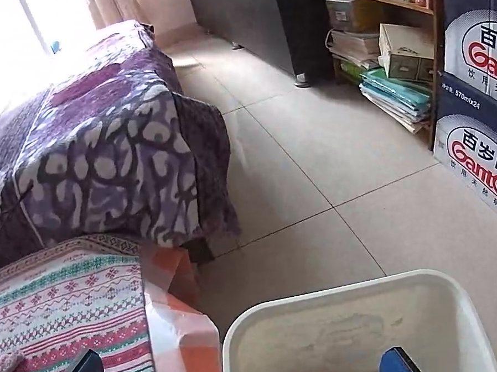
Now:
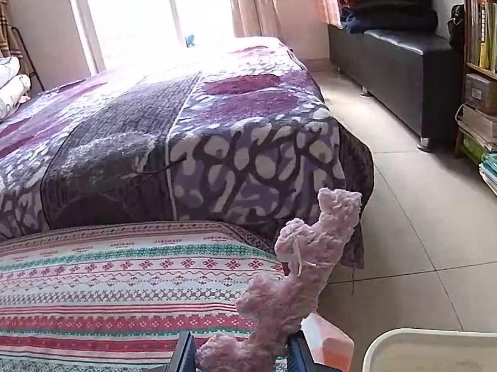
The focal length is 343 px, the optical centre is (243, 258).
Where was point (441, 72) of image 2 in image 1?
[299, 5]
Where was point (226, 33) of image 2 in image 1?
[88, 29]
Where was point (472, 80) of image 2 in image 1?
[334, 3]
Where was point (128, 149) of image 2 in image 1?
out of view
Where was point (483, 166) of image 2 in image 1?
[363, 86]
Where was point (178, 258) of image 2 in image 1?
[44, 290]
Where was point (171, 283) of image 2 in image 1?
[41, 319]
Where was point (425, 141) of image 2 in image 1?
[301, 77]
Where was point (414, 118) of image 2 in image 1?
[283, 57]
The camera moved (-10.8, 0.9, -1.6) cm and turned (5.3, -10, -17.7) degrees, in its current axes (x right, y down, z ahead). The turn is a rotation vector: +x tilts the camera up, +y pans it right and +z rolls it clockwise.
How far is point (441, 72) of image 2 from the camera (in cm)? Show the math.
Match in image 1: (299, 5)
Lens distortion: too large to triangulate
Depth ≈ 85.3 cm
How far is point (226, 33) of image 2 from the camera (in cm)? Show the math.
Match in image 1: (88, 29)
Lens distortion: too large to triangulate
Depth ≈ 210.5 cm
